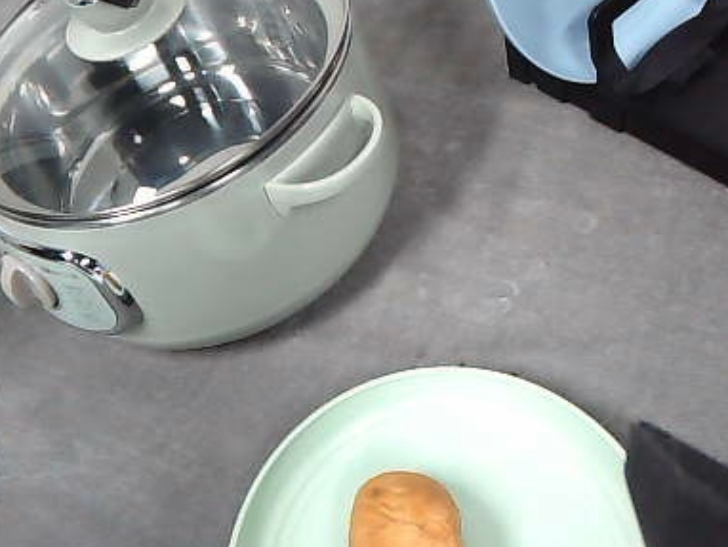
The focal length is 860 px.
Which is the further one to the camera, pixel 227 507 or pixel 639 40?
pixel 639 40

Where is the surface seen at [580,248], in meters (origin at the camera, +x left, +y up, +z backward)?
(-0.124, 0.014, -0.504)

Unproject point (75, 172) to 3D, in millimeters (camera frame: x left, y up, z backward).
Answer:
(187, 65, -547)

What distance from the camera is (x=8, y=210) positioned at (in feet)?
1.45

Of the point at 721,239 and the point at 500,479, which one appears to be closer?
the point at 500,479

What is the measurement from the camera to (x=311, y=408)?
481 millimetres

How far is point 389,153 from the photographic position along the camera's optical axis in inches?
19.35

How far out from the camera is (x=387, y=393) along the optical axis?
45.3 cm

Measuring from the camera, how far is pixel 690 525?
9.8 centimetres

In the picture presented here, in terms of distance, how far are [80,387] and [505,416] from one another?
26.1cm

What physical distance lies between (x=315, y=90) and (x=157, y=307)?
143 mm

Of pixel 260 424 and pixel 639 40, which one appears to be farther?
pixel 639 40

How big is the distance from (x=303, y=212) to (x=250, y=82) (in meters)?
0.17

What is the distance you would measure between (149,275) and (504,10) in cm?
25.2

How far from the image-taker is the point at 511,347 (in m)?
0.48

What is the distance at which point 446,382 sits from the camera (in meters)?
0.45

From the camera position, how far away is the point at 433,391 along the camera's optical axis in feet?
1.48

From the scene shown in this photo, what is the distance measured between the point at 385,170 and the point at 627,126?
0.16m

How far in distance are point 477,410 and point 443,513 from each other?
7.4cm

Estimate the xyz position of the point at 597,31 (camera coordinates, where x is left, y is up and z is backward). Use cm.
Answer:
(-13.7, 14.3, -51.5)

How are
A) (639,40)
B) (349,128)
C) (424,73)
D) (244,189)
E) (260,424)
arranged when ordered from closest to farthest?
1. (244,189)
2. (349,128)
3. (260,424)
4. (639,40)
5. (424,73)

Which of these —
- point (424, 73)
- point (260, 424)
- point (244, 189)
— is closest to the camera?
point (244, 189)

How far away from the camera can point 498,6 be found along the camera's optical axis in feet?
1.62
